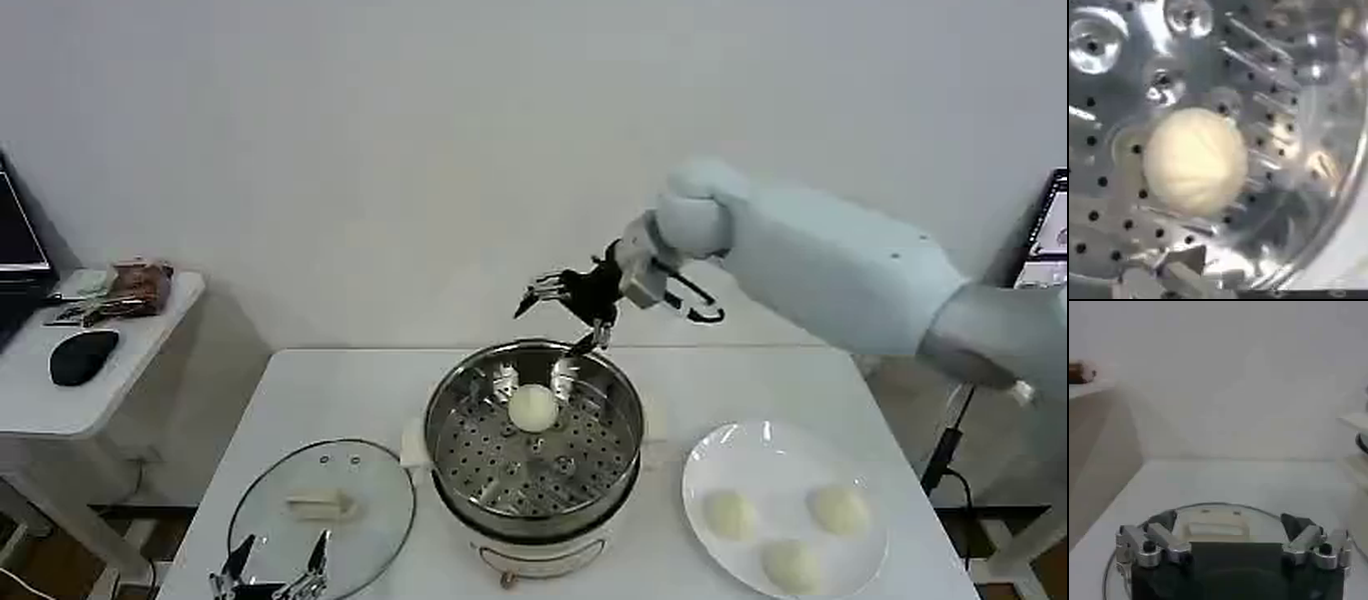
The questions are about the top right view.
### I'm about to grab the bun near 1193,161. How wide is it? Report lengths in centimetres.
7.1 cm.

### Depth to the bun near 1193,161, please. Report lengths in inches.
10.7 in.

